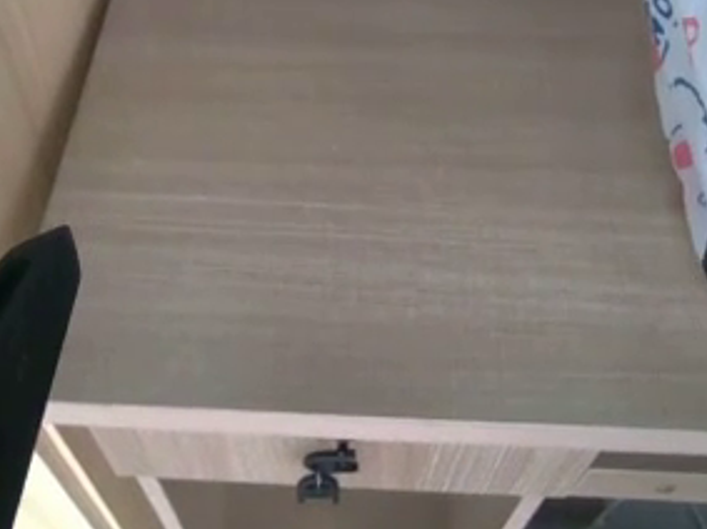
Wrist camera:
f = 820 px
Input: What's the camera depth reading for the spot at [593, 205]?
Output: 476 mm.
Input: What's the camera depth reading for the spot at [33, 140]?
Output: 478 mm.
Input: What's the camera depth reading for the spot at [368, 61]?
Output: 536 mm.
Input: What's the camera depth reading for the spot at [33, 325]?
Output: 112 mm.
